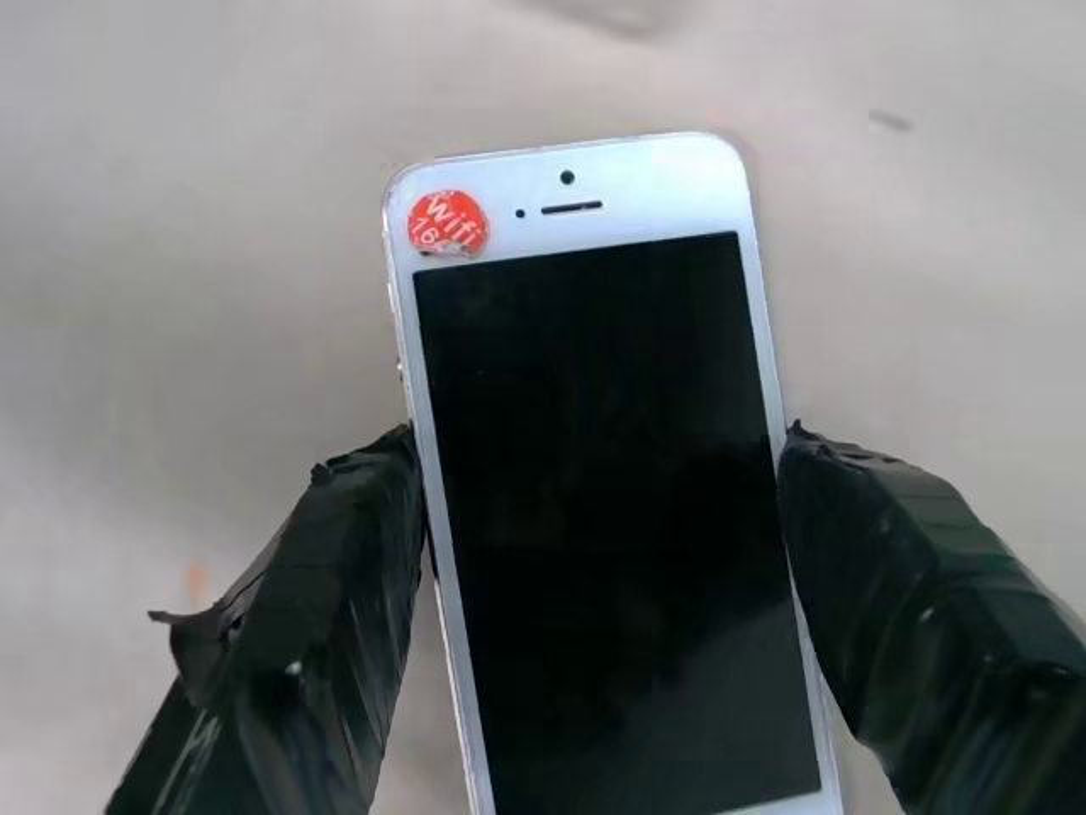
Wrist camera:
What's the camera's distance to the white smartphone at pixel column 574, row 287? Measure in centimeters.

9.9

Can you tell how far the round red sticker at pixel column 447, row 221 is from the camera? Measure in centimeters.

9.9

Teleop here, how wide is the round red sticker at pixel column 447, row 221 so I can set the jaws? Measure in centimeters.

1.2

